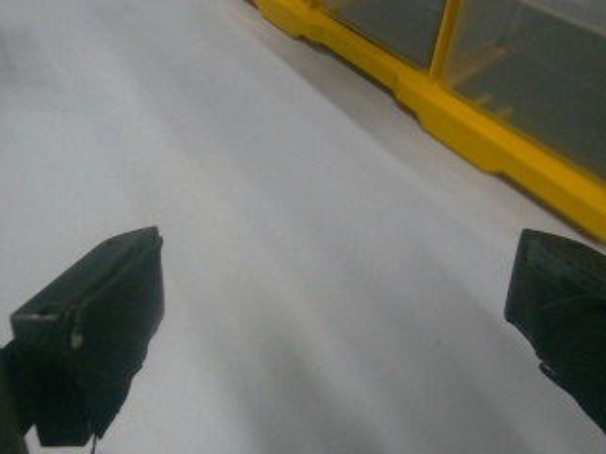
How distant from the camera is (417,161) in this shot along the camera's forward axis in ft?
0.82

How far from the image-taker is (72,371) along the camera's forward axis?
61mm

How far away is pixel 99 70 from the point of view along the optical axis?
1.039 feet

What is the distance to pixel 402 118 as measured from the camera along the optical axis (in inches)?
10.73

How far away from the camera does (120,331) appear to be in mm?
72

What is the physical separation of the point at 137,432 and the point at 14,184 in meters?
0.18

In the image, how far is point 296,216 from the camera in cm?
22.7

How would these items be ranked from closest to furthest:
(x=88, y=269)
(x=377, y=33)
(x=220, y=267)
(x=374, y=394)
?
(x=88, y=269) < (x=374, y=394) < (x=220, y=267) < (x=377, y=33)

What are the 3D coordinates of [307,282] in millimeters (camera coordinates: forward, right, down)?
(202, 2, 27)

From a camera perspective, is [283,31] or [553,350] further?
[283,31]

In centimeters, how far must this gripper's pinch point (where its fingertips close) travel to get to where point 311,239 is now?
10.5

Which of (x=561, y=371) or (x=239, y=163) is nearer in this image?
(x=561, y=371)

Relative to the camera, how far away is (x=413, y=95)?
25.5 cm

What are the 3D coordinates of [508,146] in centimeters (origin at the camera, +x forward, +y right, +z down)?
(22.0, 10.9, -4.3)

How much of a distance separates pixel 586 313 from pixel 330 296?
0.13 m

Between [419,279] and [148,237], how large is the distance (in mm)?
149

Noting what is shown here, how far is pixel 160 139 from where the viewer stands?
26.8cm

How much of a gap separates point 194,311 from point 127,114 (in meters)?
0.17

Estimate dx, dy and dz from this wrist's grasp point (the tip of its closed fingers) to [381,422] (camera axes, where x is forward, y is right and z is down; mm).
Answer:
(52, 25, 72)

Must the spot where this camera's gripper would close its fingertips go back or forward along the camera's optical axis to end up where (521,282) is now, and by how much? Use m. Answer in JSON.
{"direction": "back", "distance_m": 0.026}

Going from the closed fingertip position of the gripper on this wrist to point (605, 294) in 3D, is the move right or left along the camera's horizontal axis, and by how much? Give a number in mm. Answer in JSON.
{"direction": "right", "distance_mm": 44}

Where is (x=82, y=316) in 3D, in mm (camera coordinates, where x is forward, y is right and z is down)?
(62, -34, 14)

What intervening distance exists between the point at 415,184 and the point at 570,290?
16.8 centimetres

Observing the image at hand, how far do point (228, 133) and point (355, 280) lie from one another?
0.437ft

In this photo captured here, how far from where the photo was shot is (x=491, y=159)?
231 mm

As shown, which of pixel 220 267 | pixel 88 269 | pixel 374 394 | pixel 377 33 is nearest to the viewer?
pixel 88 269
